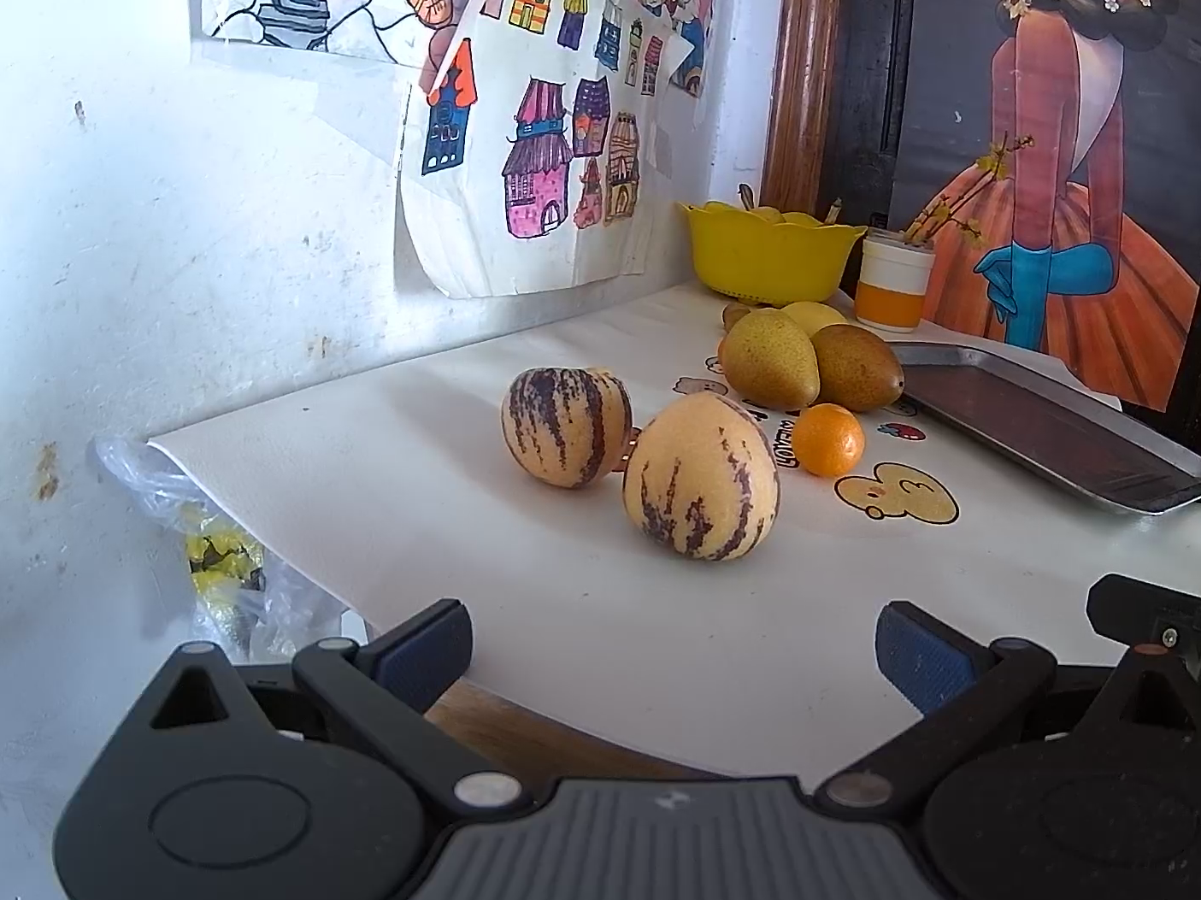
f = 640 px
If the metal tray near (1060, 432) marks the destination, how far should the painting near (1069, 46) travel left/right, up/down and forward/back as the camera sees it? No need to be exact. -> 37 centimetres to the left, then 65 centimetres down, then 33 centimetres back
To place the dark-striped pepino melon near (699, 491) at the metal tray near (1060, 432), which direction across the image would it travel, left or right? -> right
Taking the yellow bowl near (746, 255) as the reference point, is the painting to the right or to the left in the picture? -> right
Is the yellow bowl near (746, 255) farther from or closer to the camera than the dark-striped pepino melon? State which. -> farther
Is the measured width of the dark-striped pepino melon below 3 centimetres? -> no
